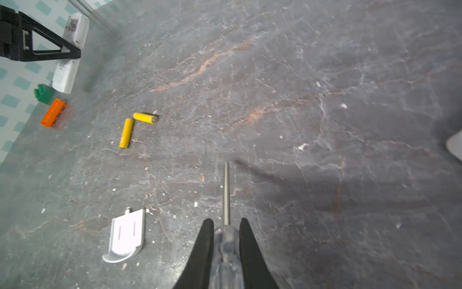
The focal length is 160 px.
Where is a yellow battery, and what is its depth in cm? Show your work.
Location: (129, 121)
Opposite edges: (123, 147), (130, 118)
Size in the image = sqrt((130 - 123)^2 + (147 - 118)^2) = 30 px
True size ≈ 4.2 cm
Distance = focal length * true size / size in the image = 160 * 4.2 / 30 = 22.4 cm
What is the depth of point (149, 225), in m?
0.177
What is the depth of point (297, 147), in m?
0.142
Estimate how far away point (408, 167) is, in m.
0.109
